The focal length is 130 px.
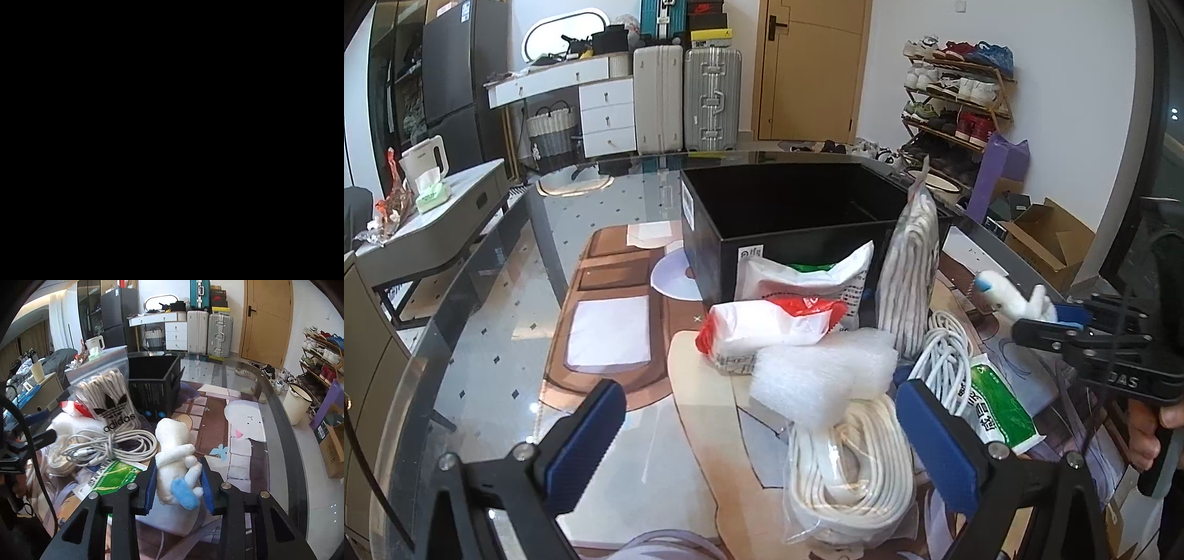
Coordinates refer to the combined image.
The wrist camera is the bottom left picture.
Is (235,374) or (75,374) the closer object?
(75,374)

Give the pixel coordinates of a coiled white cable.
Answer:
(111,448)

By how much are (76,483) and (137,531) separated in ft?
0.35

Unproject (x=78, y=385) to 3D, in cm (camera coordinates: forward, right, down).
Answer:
(11.9, -12.1, -5.2)

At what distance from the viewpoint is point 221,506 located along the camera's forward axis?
6.3cm

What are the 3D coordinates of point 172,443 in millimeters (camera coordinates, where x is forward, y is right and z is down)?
(123, -6, 13)

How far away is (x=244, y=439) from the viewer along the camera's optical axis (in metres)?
0.18

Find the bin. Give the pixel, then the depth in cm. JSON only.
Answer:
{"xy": [150, 392], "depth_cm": 16.5}

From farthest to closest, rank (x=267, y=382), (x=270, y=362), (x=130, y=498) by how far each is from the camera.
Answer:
(x=270, y=362) → (x=267, y=382) → (x=130, y=498)

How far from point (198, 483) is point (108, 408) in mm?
131

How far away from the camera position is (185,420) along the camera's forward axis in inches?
8.19

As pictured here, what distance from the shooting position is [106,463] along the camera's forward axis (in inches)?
5.50

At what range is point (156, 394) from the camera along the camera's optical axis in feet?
0.55

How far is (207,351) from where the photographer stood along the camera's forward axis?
1.69 meters

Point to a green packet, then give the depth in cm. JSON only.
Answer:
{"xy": [111, 474], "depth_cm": 13.1}

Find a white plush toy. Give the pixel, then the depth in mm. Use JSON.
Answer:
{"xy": [176, 452], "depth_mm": 106}

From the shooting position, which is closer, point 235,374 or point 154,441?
point 154,441

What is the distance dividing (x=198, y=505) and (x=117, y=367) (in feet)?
0.53

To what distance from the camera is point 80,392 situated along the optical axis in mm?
126

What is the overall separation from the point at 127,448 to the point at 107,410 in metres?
0.06

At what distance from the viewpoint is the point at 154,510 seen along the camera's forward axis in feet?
0.39
